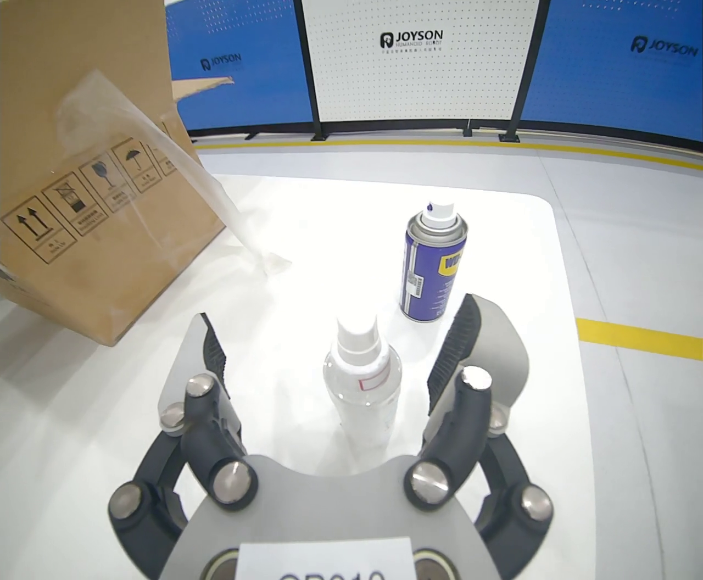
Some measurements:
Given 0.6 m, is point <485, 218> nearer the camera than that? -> yes
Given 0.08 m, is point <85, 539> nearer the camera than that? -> no
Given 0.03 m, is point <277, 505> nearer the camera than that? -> no
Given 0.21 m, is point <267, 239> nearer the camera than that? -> no
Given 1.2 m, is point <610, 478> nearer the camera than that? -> yes
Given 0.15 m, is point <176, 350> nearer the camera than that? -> no
